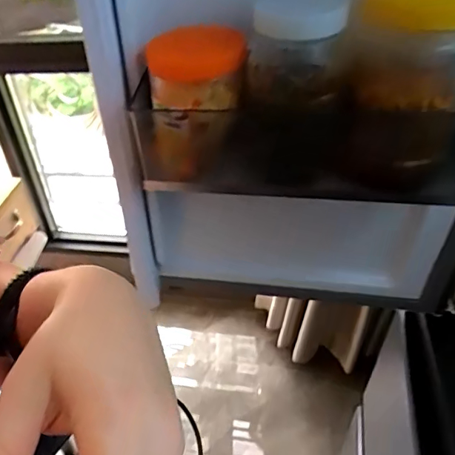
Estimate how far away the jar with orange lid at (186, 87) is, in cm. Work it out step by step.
Opposite edges: (189, 25), (189, 179)
Real size ≈ 14.2 cm
Size in the image = 179 - 25 = 154 px
Focal length ≈ 460 px
Depth = focal length × real size / size in the image = 460 × 14.2 / 154 = 42.4 cm
